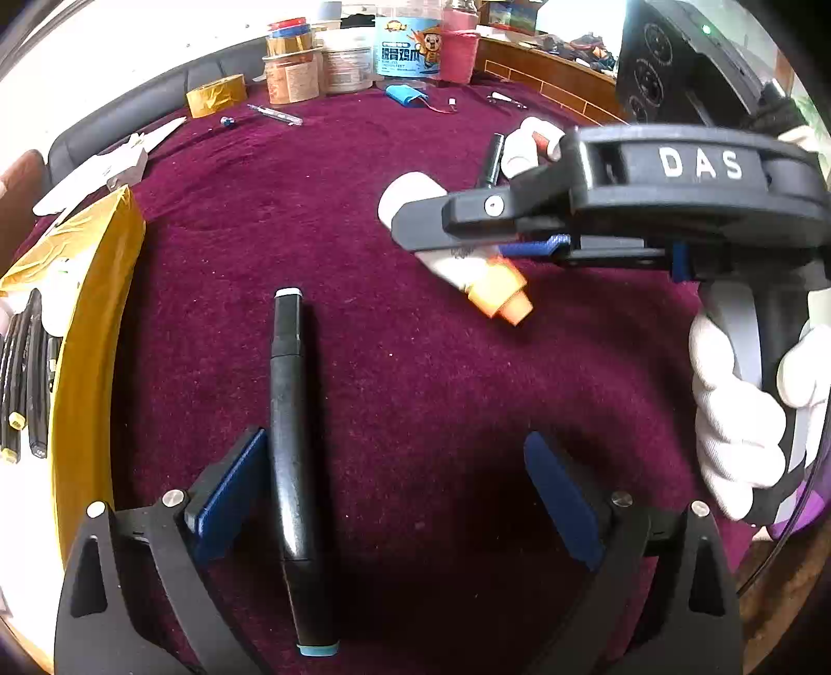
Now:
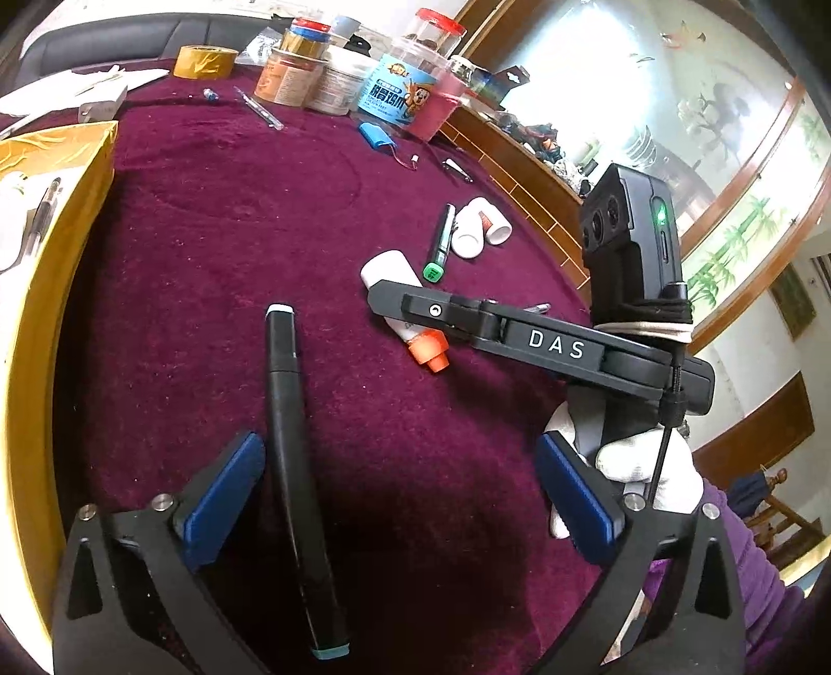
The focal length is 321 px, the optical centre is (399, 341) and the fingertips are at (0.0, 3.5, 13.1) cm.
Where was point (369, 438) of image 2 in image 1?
[396, 414]
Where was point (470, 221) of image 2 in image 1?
[519, 144]
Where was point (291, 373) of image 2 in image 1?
[290, 354]
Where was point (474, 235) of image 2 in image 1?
[525, 155]
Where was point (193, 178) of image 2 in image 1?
[216, 200]
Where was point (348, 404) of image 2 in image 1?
[371, 378]
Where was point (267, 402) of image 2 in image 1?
[268, 392]
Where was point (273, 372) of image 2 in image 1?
[272, 359]
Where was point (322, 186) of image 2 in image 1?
[347, 159]
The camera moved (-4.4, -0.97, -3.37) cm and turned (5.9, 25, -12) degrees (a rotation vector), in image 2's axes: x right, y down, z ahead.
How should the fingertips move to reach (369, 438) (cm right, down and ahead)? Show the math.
In image 1: (396, 414)
Lens distortion: small
Corrected for the turn = (396, 414) rotated by (-5.9, -25, 12) degrees = (222, 442)
Parallax in x = 222 - 369 = -147 px
Pixels from centre = 222 - 399 = -177 px
Depth = (focal length * move right - pixels from centre * move ahead) / parallax = (321 * (-4.4) - (-177) * (-3.37)) / (-147) = (-1412.4 - 596.49) / (-147) = -2008.89 / (-147) = 13.7 cm
Right of the camera: about -1.3 cm
Down from the camera: about 4.3 cm
Offset = (right, down, depth) - fingertips = (-1.3, 4.3, 13.7) - (0.0, 3.5, 13.1) = (-1.3, 0.8, 0.6) cm
If I closed now, would that point be between the fingertips? yes
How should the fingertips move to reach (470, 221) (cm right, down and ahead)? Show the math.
In image 1: (519, 144)
Lens distortion: too large to triangulate
Depth: about 29.3 cm
Right of the camera: about 6.9 cm
Down from the camera: about -11.7 cm
Offset = (right, down, depth) - fingertips = (6.9, -11.7, 29.3) - (0.0, 3.5, 13.1) = (6.9, -15.2, 16.2) cm
If I closed now, would that point be between the fingertips? no
